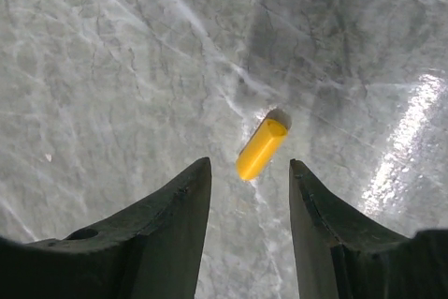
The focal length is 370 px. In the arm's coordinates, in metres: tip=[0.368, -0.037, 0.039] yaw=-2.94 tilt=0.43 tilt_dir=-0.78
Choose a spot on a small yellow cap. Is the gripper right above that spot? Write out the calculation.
Small yellow cap: at (263, 149)
Where the gripper would land: (260, 146)
Error right in the image ~ 0.001 m
Error up in the image ~ -0.001 m
Image right, in the arm's axes = (cos(yaw), sin(yaw)) = (cos(-2.94), sin(-2.94)) = (-0.980, -0.200)
Image up, in the arm's axes = (-sin(yaw), cos(yaw)) = (0.200, -0.980)
Move = error right * image right + error up * image up = 0.001 * (-0.980, -0.200) + (-0.001) * (0.200, -0.980) = (-0.001, 0.001) m
Target = tip + move = (0.368, -0.037) + (-0.001, 0.001) = (0.367, -0.036) m
Distance to move = sqrt((-0.001)**2 + 0.001**2) = 0.001 m
Lined up (within 0.02 m)? 0.001 < 0.02, so yes
